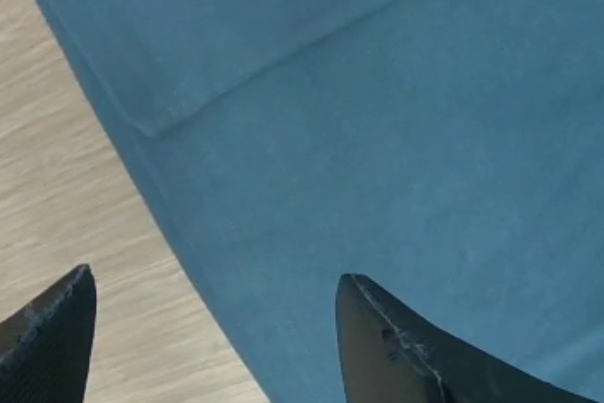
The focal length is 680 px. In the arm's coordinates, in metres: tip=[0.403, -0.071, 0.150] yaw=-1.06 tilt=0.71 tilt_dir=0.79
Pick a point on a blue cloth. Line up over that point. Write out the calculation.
Blue cloth: at (443, 43)
Where the gripper would land: (300, 183)
Error right in the picture ≈ 0.054 m
Error up in the picture ≈ 0.055 m
Picture right, in the arm's axes = (cos(yaw), sin(yaw)) = (cos(-1.06), sin(-1.06)) = (0.489, -0.872)
Picture up, in the arm's axes = (-sin(yaw), cos(yaw)) = (0.872, 0.489)
Move = error right × picture right + error up × picture up = 0.054 × (0.489, -0.872) + 0.055 × (0.872, 0.489) = (0.074, -0.020) m
New position = tip + move = (0.403, -0.071) + (0.074, -0.020) = (0.477, -0.091) m
Distance to move = √(0.074² + (-0.020)²) = 0.077 m
Already lined up (within 0.02 m)? 0.077 ≥ 0.02, so no
